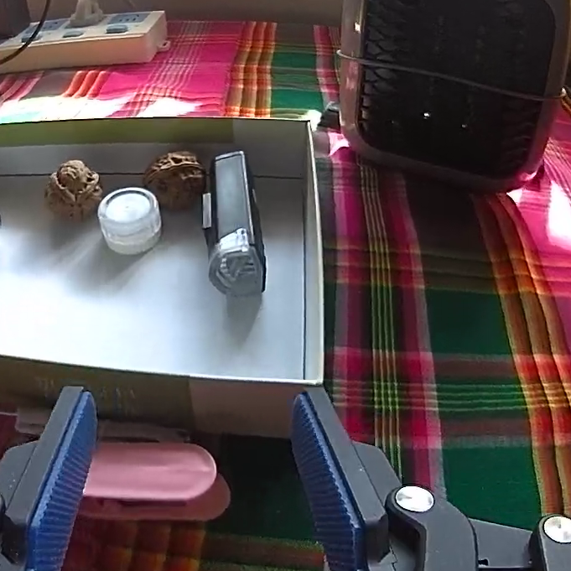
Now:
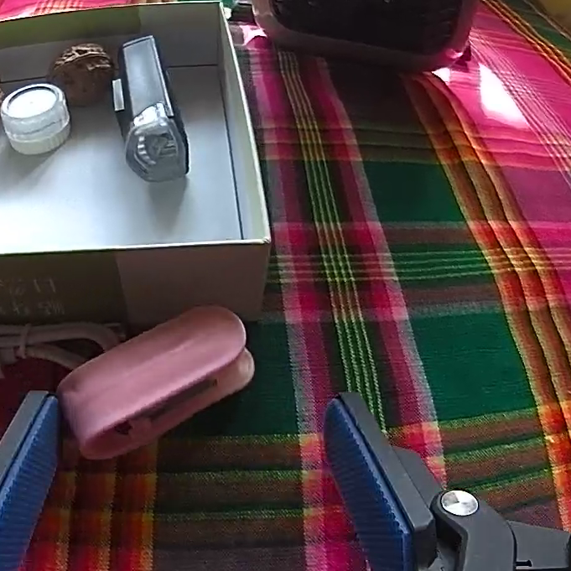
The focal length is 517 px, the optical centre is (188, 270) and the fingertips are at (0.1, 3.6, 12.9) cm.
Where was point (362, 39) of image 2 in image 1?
[439, 162]
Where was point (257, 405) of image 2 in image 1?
[294, 513]
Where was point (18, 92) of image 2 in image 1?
[116, 194]
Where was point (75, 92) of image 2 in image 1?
[168, 198]
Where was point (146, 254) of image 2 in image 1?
[216, 384]
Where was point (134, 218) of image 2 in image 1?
[211, 330]
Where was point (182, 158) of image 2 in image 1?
[259, 279]
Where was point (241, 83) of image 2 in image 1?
[318, 208]
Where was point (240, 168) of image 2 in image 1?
[310, 295]
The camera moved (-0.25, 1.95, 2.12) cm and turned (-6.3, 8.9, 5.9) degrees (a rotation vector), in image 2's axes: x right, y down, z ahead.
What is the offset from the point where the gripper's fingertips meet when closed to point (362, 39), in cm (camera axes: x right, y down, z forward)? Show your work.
Same point in image 1: (439, 162)
Lens distortion: too large to triangulate
Depth ≈ 22.3 cm
Right of the camera ≈ 8.4 cm
Down from the camera ≈ -11.2 cm
From the fingertips = (right, down, depth) − fingertips = (8.4, -11.2, 22.3) − (0.1, 3.6, 12.9) = (8.3, -14.8, 9.4) cm
Is that point where the fingertips would close? no
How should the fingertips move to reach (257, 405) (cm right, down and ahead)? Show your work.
Same point in image 1: (294, 513)
Lens distortion: too large to triangulate
Depth ≈ 13.2 cm
Right of the camera = (x − centre x) × depth ÷ focal length = (257 − 188) × 13.2 ÷ 517 = 1.8 cm
Down from the camera = (y − centre y) × depth ÷ focal length = (405 − 270) × 13.2 ÷ 517 = 3.4 cm
From the fingertips = (right, down, depth) − fingertips = (1.8, 3.4, 13.2) − (0.1, 3.6, 12.9) = (1.7, -0.2, 0.3) cm
Is that point where the fingertips would close? yes
